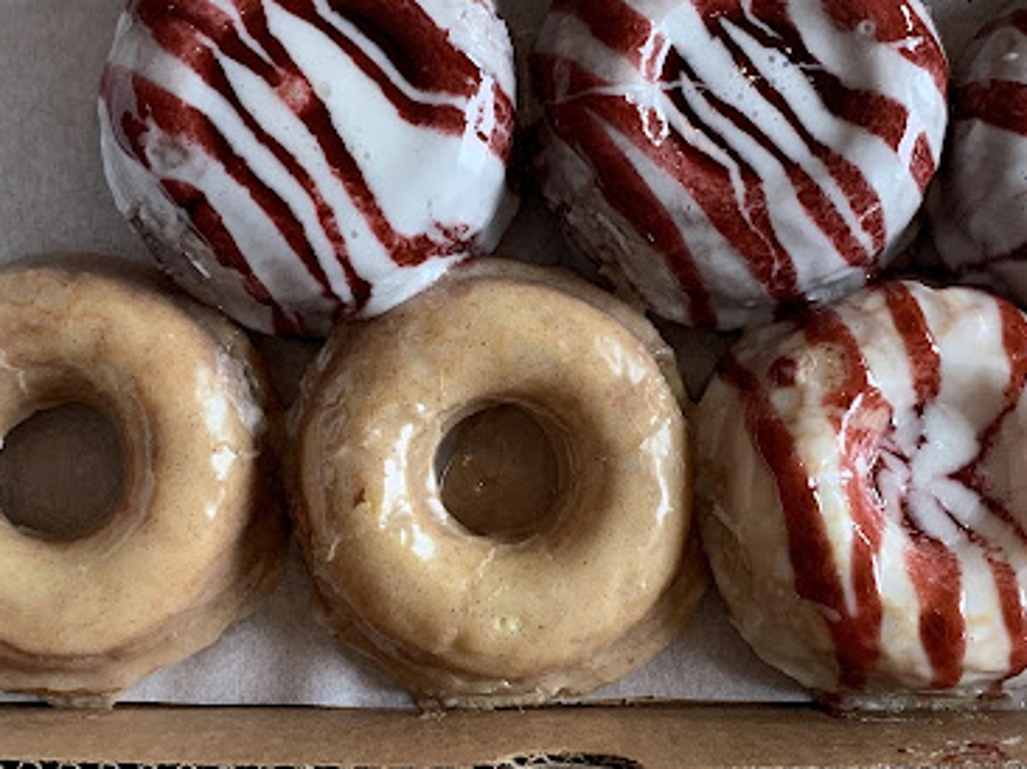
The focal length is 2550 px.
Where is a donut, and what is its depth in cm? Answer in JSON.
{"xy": [498, 576], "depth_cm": 51.1}
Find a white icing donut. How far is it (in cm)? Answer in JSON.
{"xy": [910, 495], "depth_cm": 52.4}
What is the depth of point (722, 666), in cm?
54.1
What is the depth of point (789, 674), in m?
0.533
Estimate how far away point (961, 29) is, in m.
0.557
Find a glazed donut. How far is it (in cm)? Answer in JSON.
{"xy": [155, 515], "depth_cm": 50.8}
